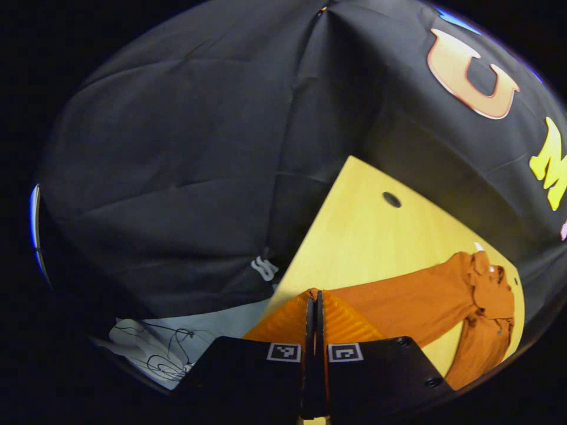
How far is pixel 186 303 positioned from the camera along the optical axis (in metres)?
0.64

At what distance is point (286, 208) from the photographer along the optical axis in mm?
628

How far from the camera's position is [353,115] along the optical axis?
0.41 meters

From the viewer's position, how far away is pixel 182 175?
37.5 cm

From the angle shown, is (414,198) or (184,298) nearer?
(414,198)

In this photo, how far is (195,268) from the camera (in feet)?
1.93

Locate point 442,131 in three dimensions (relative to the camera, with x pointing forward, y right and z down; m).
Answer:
(0.297, 0.373, -0.235)

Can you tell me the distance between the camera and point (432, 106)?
0.883 feet

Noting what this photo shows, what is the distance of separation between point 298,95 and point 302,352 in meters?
0.51

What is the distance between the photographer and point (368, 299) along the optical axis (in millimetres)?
181

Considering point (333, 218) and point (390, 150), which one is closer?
point (333, 218)

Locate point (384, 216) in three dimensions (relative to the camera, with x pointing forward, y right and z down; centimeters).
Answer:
(32.0, 18.9, 0.8)

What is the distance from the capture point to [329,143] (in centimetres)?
48.8

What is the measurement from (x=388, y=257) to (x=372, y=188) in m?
0.21

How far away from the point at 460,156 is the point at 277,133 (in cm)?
48.9

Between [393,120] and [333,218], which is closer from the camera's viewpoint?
[333,218]

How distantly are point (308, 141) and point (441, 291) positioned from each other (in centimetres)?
50.6
